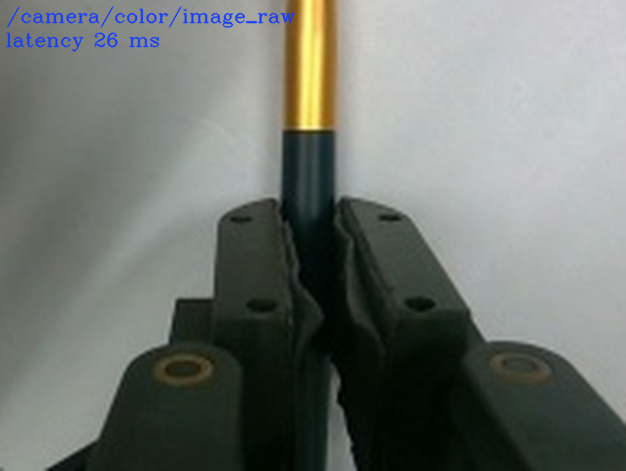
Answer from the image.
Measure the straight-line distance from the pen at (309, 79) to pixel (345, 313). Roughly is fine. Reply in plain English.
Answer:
The pen at (309, 79) and pixel (345, 313) sit about 3 cm from each other.
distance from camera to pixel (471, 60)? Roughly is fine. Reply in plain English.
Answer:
The camera sees pixel (471, 60) at a depth of 11 cm.
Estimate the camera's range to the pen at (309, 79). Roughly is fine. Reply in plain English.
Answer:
The distance between the lens and the pen at (309, 79) is 10 cm.
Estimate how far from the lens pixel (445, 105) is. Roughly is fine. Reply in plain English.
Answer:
Looking through the camera, pixel (445, 105) is about 11 cm away.
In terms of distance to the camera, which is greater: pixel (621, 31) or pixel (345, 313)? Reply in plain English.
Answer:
Ranking pixel (621, 31) and pixel (345, 313) by depth, the farther comes out as pixel (621, 31).
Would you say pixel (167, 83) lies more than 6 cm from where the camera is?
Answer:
yep
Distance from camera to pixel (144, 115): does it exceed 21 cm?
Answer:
nope
